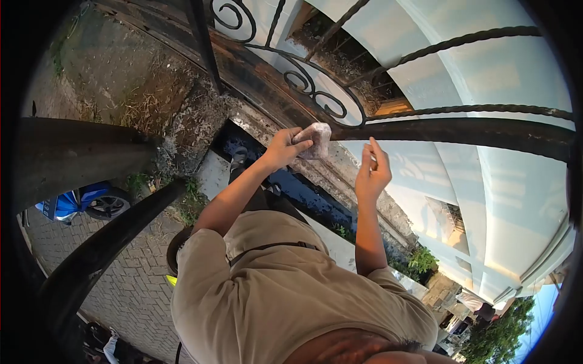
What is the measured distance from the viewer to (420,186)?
955 mm

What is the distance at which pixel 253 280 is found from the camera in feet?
0.80

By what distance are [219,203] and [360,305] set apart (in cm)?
32.7

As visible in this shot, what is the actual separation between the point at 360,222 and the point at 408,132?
9.05 inches

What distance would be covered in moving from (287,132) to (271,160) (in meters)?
0.07

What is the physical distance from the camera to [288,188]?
2028mm

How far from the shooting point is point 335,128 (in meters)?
0.63

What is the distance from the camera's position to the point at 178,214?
124.1 centimetres

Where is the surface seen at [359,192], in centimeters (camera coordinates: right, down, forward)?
(12.9, 2.0, 37.4)

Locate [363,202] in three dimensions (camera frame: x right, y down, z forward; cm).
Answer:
(14.0, 4.4, 38.1)

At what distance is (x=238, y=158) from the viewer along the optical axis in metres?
1.30

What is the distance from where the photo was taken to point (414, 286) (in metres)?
2.58

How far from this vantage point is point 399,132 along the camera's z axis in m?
0.36

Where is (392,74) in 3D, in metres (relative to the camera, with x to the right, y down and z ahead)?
(0.253, -0.288, 0.387)

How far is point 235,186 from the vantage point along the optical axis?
380 millimetres

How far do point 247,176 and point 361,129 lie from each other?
34.6 cm
